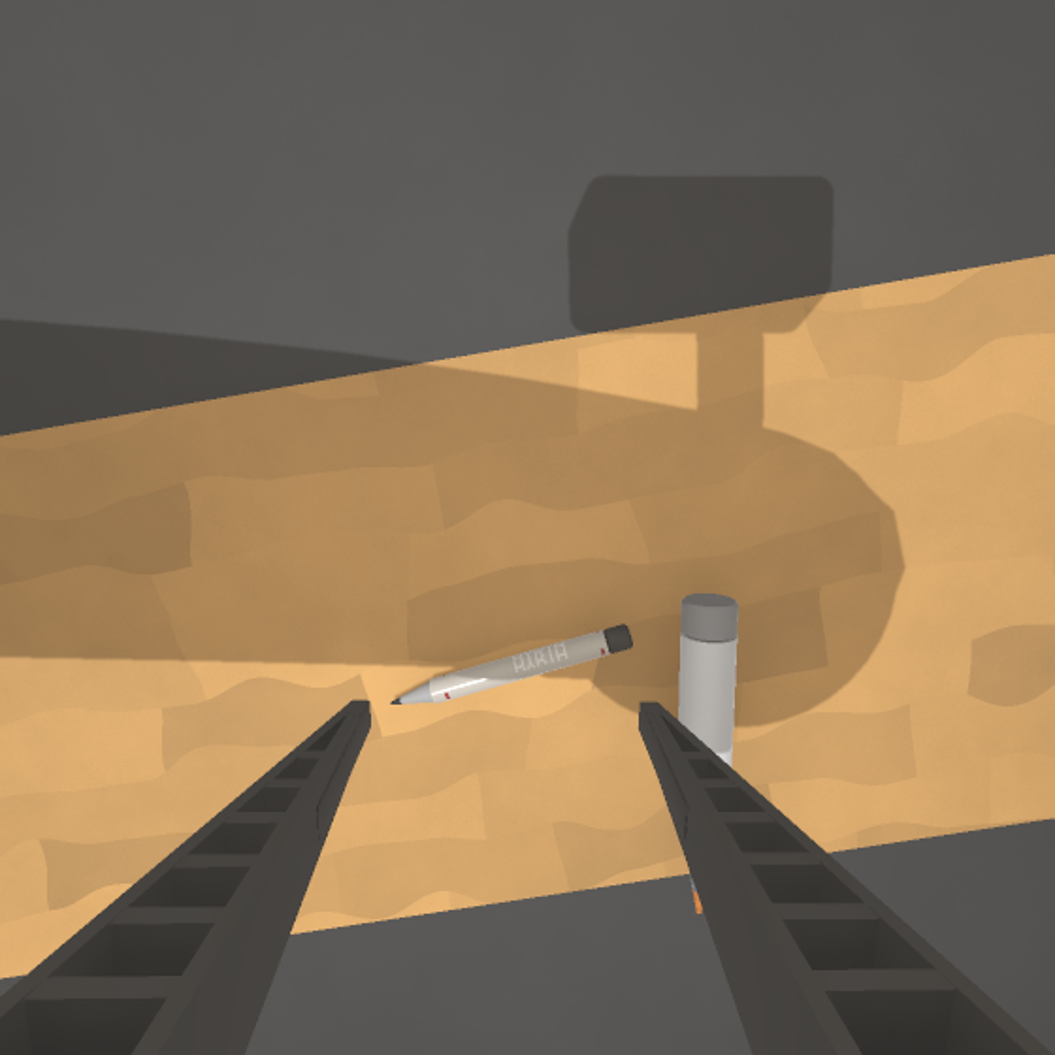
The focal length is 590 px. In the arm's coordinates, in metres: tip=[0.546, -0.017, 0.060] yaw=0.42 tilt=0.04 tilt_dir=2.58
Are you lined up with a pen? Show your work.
Pen: at (520, 665)
Spot straight below the gripper: (511, 630)
Gap right in the picture ≈ 0.004 m
Gap up in the picture ≈ -0.011 m
Picture right, in the arm's axes = (cos(yaw), sin(yaw)) = (cos(0.42), sin(0.42)) = (0.913, 0.408)
Picture up, in the arm's axes = (-sin(yaw), cos(yaw)) = (-0.408, 0.913)
Move = gap right · picture right + gap up · picture up = 0.004 · (0.913, 0.408) + (-0.011) · (-0.408, 0.913) = (0.008, -0.008) m
New position = tip + move = (0.546, -0.017) + (0.008, -0.008) = (0.554, -0.025) m
Length of the move = √(0.008² + (-0.008)²) = 0.011 m
Lined up (within 0.02 m)? 0.011 < 0.02, so yes
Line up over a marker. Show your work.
Marker: at (709, 673)
Spot straight below the gripper: (511, 630)
Gap right in the picture ≈ 0.067 m
Gap up in the picture ≈ -0.008 m
Picture right, in the arm's axes = (cos(yaw), sin(yaw)) = (cos(0.42), sin(0.42)) = (0.913, 0.408)
Picture up, in the arm's axes = (-sin(yaw), cos(yaw)) = (-0.408, 0.913)
Move = gap right · picture right + gap up · picture up = 0.067 · (0.913, 0.408) + (-0.008) · (-0.408, 0.913) = (0.064, 0.020) m
New position = tip + move = (0.546, -0.017) + (0.064, 0.020) = (0.610, 0.003) m
Length of the move = √(0.064² + 0.020²) = 0.067 m
Lined up before the move (within 0.02 m)? 0.067 ≥ 0.02, so no
